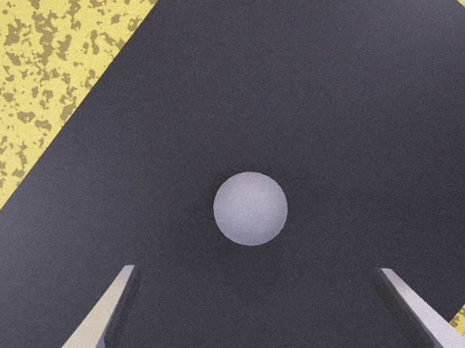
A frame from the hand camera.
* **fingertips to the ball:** 0.059 metres.
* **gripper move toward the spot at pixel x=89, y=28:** 0.088 metres left / 0.079 metres up / 0.117 metres forward.
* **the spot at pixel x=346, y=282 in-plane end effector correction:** 0.066 metres right / 0.067 metres down.
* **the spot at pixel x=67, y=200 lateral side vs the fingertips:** Left.
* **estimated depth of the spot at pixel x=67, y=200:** 0.202 metres.
